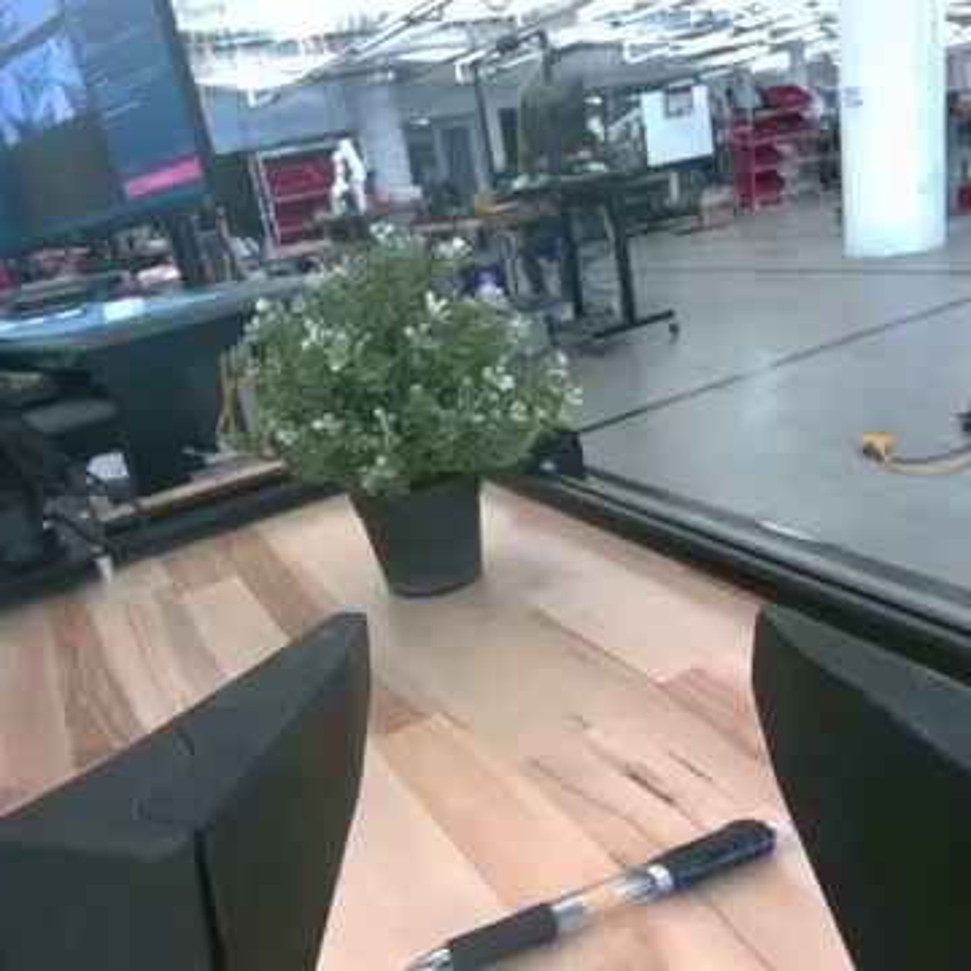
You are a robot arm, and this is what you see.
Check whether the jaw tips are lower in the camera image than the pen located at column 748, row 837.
Nope.
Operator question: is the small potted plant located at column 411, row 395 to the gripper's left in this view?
Yep.
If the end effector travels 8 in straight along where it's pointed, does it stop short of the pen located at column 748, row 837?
Nope.
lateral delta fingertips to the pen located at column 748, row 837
Right: 8.7 cm.
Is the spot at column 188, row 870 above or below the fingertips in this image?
Below.
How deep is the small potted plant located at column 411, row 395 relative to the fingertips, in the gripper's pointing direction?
Around 36.0 cm.
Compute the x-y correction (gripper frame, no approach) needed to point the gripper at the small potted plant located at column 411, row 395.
Left: 4.6 cm and down: 6.2 cm.
